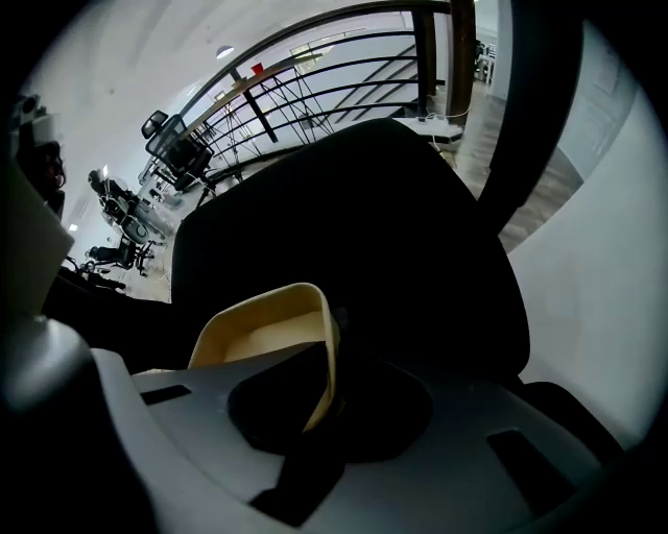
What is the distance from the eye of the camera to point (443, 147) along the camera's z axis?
0.862 m

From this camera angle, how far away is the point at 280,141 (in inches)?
54.57

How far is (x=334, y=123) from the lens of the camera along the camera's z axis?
122.2cm

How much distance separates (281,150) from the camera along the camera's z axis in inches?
52.95

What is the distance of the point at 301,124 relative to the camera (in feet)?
4.068

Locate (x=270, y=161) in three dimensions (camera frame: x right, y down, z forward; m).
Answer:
(-0.639, -1.099, 1.428)

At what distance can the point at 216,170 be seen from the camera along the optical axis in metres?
1.663

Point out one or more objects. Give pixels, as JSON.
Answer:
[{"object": "black office chair seat", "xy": [397, 229]}, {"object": "tan square-sided dish", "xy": [266, 335]}]

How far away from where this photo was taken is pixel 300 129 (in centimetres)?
133.5

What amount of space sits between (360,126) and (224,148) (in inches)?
91.63

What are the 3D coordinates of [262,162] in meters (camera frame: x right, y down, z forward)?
(-0.762, -1.141, 1.483)

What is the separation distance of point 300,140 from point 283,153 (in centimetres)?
22.1

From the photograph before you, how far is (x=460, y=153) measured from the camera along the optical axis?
806 millimetres
